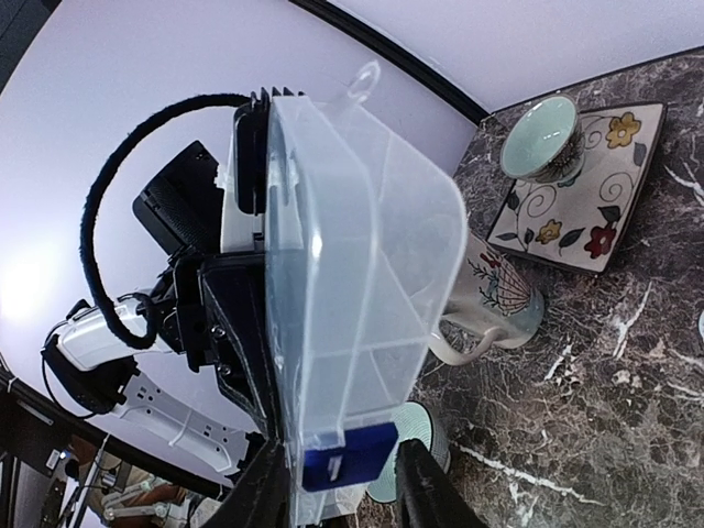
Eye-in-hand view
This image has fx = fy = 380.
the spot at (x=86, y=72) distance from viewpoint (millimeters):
563
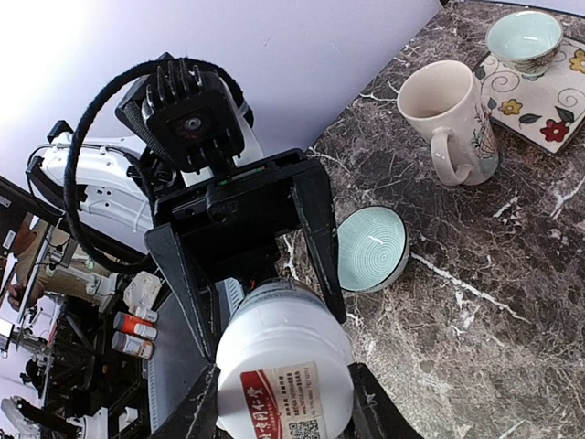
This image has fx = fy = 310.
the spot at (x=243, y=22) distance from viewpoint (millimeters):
528
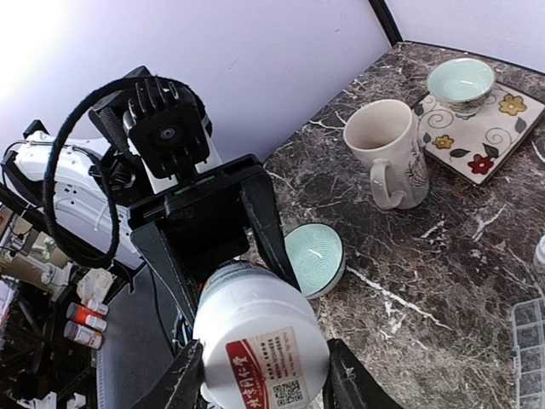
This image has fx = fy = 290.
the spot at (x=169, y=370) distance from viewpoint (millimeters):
71
